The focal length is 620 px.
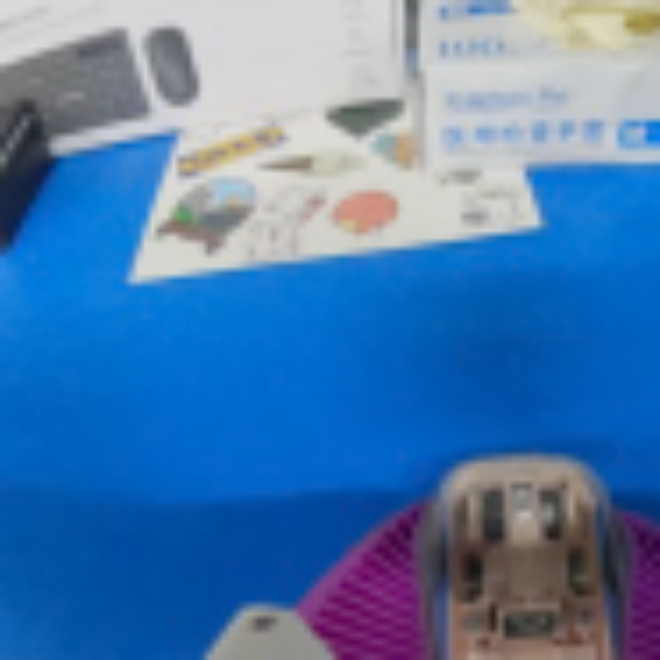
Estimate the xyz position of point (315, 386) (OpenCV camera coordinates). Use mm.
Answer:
(-6, 23, 252)

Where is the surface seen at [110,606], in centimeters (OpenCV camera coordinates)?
(-9.2, 10.5, 21.1)

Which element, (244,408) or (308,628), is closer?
(308,628)

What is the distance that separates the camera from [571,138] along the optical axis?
28.7cm

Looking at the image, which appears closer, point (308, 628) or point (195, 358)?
point (308, 628)

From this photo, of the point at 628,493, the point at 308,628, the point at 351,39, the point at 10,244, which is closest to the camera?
the point at 308,628

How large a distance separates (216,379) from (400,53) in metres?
0.216

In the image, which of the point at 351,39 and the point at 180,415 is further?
the point at 351,39

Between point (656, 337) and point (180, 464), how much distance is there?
20.1 cm

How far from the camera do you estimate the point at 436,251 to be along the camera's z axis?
0.284 meters

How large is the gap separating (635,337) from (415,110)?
201 millimetres

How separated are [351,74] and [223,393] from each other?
209mm

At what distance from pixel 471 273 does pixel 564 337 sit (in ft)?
0.174

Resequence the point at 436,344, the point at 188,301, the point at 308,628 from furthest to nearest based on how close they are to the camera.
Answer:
the point at 188,301 → the point at 436,344 → the point at 308,628

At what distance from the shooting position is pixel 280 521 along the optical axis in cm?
21.9

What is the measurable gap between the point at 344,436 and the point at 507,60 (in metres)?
0.183

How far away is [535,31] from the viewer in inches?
10.58

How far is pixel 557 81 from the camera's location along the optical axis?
0.263 metres

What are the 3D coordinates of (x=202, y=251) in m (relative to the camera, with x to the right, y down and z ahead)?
(-0.068, -0.038, 0.317)

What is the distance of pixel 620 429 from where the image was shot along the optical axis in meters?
0.209

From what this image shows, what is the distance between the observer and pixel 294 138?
362mm

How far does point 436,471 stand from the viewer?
0.218 m

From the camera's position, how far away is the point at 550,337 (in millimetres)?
241
